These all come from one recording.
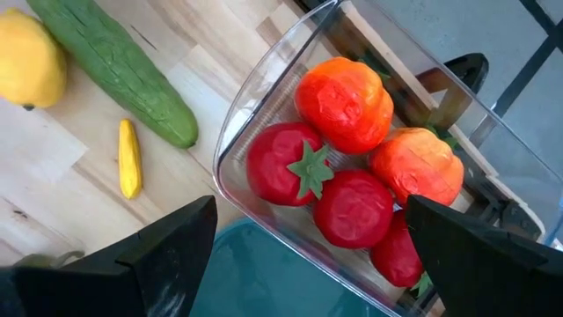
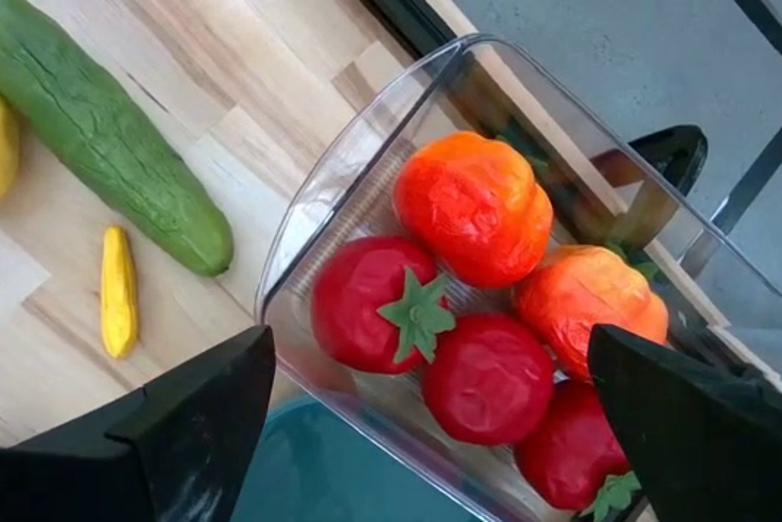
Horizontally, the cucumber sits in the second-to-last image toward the left.
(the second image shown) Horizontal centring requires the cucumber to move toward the right.
